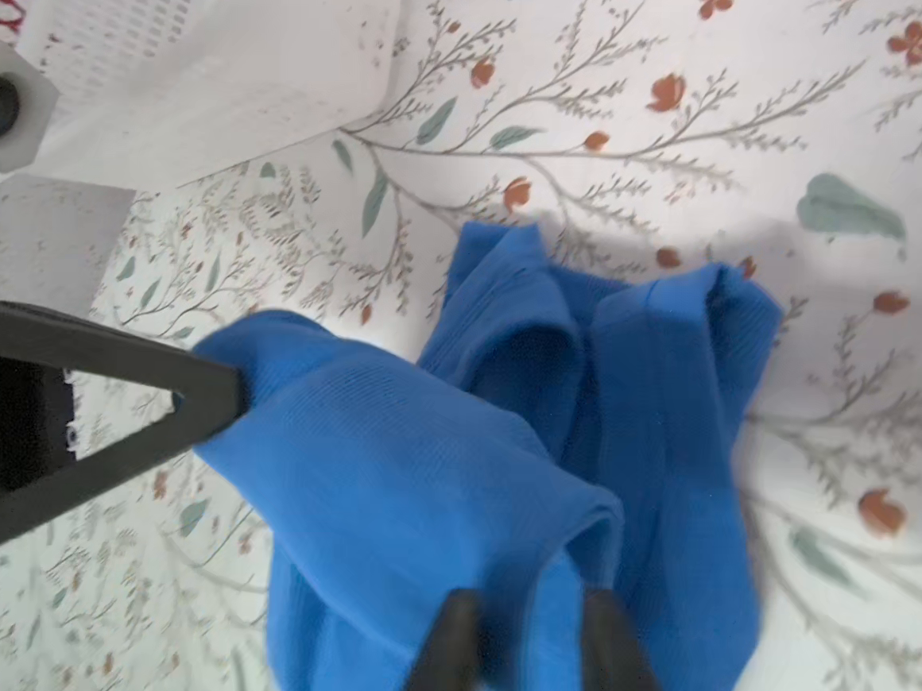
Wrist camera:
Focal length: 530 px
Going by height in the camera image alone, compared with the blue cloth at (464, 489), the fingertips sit lower.
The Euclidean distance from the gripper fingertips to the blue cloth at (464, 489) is 25 millimetres.
